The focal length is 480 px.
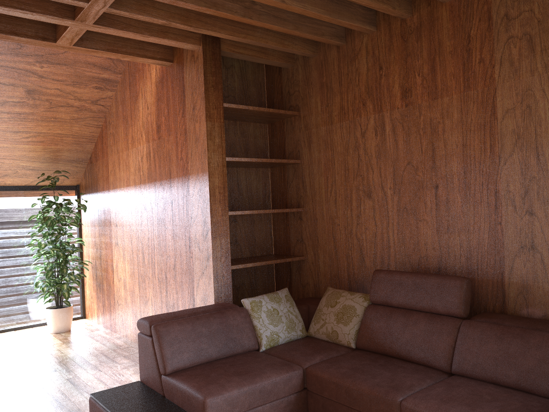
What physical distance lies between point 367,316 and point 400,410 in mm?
786

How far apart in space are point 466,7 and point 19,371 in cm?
401

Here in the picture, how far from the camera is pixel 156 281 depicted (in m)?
3.94

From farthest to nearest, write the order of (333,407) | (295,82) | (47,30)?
(295,82), (47,30), (333,407)

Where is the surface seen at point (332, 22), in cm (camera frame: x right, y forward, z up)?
(31, 293, 115)

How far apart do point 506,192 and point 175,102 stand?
2354 mm

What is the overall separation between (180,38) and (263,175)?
4.34 ft

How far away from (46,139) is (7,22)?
6.57ft

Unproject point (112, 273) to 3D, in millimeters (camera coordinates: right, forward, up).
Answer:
(-1699, 4767, -647)

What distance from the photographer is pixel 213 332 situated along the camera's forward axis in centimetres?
277

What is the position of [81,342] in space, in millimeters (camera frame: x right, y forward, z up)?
(-1892, 4472, -1258)

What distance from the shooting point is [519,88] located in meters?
2.41

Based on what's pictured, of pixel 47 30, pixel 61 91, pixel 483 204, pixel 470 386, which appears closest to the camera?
pixel 470 386

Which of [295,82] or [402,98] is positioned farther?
[295,82]

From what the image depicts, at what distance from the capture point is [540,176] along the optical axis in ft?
7.71

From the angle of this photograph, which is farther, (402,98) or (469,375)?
(402,98)

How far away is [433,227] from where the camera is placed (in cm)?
283

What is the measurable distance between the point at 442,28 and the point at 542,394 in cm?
197

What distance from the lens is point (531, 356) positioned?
208 cm

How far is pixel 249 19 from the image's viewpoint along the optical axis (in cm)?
283

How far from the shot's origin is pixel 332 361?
259 cm

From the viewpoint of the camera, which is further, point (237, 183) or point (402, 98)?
point (237, 183)

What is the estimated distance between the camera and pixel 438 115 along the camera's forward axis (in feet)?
9.12
